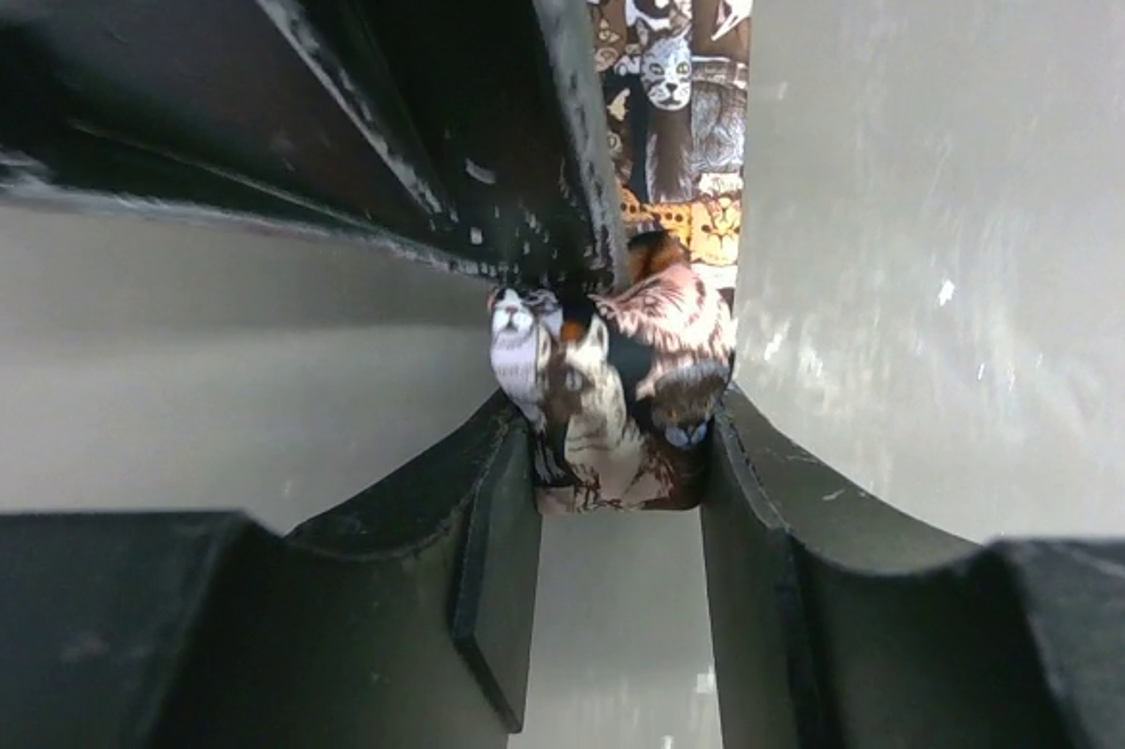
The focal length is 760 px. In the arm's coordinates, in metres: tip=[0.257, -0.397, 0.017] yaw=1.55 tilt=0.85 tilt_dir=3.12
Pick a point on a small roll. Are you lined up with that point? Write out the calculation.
Small roll: pixel (611, 397)
Going straight down, the gripper lands at: (621, 386)
Gap right in the image: about -0.001 m
Gap up in the image: about 0.004 m
Image right, in the arm's axes = (cos(yaw), sin(yaw)) = (cos(1.55), sin(1.55)) = (0.021, 1.000)
Image up, in the arm's axes = (-sin(yaw), cos(yaw)) = (-1.000, 0.021)
Move = gap right * image right + gap up * image up = -0.001 * (0.021, 1.000) + 0.004 * (-1.000, 0.021) = (-0.004, -0.001) m
Target = tip + move = (0.257, -0.397) + (-0.004, -0.001) = (0.253, -0.398) m
Length of the move = sqrt((-0.004)^2 + (-0.001)^2) = 0.004 m
Lined up (within 0.02 m)? 0.004 < 0.02, so yes
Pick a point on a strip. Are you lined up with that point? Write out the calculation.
Strip: pixel (665, 58)
Going straight down, the gripper lands at: (621, 386)
Gap right in the image: about 0.007 m
Gap up in the image: about 0.052 m
Image right, in the arm's axes = (cos(yaw), sin(yaw)) = (cos(1.55), sin(1.55)) = (0.021, 1.000)
Image up, in the arm's axes = (-sin(yaw), cos(yaw)) = (-1.000, 0.021)
Move = gap right * image right + gap up * image up = 0.007 * (0.021, 1.000) + 0.052 * (-1.000, 0.021) = (-0.052, 0.008) m
Target = tip + move = (0.257, -0.397) + (-0.052, 0.008) = (0.205, -0.389) m
Length of the move = sqrt((-0.052)^2 + 0.008^2) = 0.053 m
Lined up (within 0.02 m)? 0.053 >= 0.02, so no
